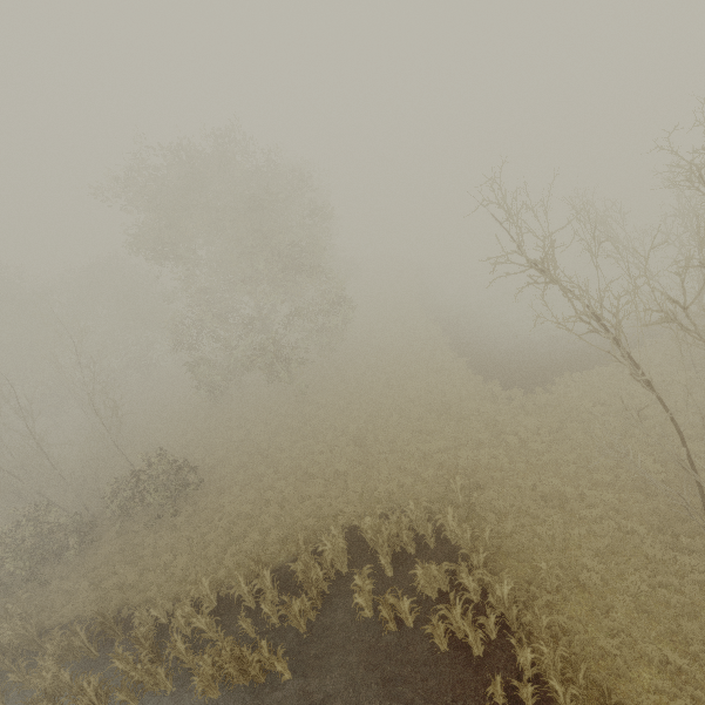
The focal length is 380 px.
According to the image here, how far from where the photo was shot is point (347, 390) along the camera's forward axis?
26.7 meters

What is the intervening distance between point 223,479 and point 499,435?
1554cm

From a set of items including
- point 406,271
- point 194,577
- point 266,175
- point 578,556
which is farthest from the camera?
point 406,271

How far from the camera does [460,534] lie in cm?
1286

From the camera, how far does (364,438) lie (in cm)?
2097

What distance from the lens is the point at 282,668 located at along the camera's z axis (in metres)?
11.2

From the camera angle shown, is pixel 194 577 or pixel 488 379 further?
pixel 488 379

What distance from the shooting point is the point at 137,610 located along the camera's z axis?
1540cm

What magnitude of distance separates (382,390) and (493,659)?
16.2 metres

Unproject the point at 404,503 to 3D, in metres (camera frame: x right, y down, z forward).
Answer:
(2.23, 6.55, 16.21)

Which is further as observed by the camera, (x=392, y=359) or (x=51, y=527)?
(x=392, y=359)

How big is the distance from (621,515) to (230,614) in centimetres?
1436

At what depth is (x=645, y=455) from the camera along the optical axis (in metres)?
14.2

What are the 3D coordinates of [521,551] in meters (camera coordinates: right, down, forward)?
(5.53, 6.53, 12.27)

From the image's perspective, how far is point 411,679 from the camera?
10547mm

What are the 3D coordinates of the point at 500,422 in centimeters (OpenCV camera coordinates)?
(728, 347, 1851)

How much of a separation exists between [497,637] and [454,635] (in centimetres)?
137

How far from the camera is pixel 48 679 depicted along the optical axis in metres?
12.8

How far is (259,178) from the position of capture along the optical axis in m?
26.3

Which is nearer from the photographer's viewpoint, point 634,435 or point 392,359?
point 634,435

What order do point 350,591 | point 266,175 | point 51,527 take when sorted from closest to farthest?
point 350,591
point 51,527
point 266,175
